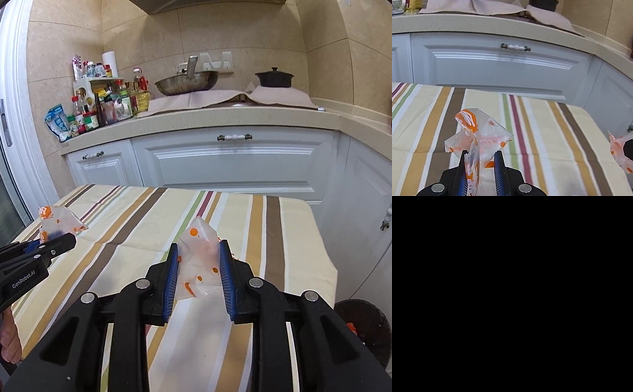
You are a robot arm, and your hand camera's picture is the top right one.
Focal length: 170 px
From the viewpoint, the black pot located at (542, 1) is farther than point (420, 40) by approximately 290 mm.
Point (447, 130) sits 291 mm from the camera.
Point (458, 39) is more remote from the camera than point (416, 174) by 366 mm.
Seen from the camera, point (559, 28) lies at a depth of 669 mm.
